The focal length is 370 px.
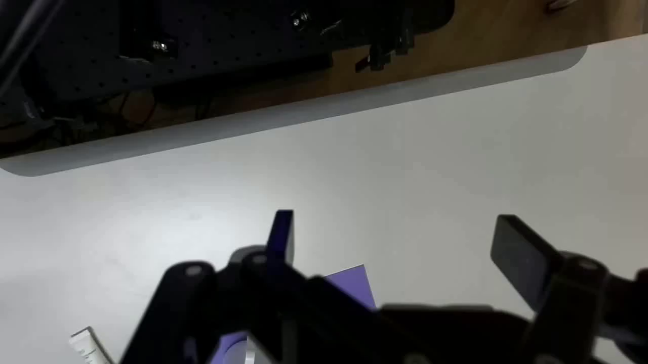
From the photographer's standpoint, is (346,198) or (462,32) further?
(462,32)

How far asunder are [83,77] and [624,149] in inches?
37.27

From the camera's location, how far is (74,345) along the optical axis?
0.597 m

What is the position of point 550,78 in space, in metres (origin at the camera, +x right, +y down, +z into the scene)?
(0.404, -0.192, 0.672)

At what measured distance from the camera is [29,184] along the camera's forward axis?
0.560 m

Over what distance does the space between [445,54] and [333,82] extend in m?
0.463

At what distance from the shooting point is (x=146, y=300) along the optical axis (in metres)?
0.611

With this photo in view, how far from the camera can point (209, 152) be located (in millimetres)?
594

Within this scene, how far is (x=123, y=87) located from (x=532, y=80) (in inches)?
26.72

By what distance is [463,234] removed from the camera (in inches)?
27.27

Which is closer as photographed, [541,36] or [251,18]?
[251,18]

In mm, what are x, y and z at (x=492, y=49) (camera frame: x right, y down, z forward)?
(658, -531, 1468)

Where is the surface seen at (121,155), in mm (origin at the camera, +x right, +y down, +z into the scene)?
(-316, -44, 575)

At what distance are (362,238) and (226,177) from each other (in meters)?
0.257

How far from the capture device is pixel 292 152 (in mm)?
615

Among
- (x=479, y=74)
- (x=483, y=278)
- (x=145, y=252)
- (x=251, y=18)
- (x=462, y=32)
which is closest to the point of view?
(x=251, y=18)

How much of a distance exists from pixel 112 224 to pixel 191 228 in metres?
0.118

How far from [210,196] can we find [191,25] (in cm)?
25.9

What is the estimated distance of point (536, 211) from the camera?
0.711 meters

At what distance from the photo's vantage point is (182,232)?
60.4cm

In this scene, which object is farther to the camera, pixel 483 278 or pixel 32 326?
pixel 483 278

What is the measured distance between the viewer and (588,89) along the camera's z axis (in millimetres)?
688

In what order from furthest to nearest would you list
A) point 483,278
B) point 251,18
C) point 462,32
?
point 462,32 > point 483,278 > point 251,18
